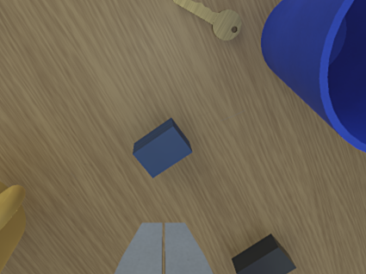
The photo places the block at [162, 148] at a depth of twenty-two centimetres.
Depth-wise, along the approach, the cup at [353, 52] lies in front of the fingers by eleven centimetres.
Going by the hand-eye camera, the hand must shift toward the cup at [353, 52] up.
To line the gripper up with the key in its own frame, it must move eight centimetres up.
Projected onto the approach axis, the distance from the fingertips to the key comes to twelve centimetres.
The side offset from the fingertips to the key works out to three centimetres right.
